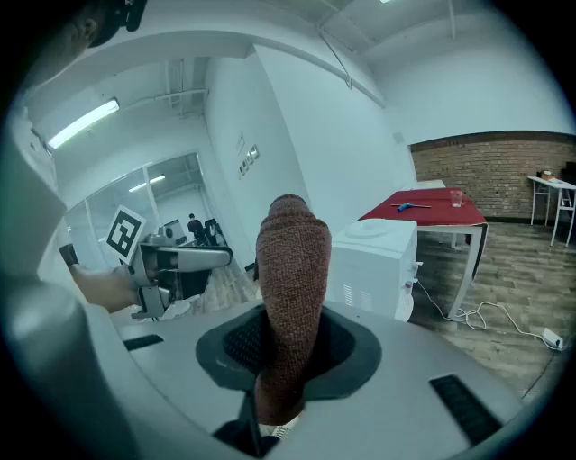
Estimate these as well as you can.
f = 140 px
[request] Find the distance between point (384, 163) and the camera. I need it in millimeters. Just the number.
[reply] 1256
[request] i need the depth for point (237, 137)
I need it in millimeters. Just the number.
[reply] 1066
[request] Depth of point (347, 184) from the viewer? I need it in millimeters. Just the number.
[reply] 849
